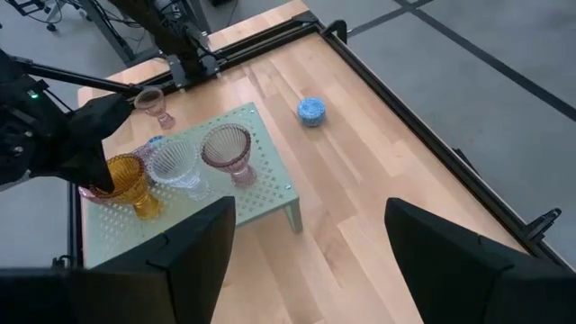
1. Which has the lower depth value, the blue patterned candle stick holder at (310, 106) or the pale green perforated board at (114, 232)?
the pale green perforated board
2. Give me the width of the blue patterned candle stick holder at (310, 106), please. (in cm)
6.0 cm
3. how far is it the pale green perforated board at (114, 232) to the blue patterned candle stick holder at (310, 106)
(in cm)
43.7 cm
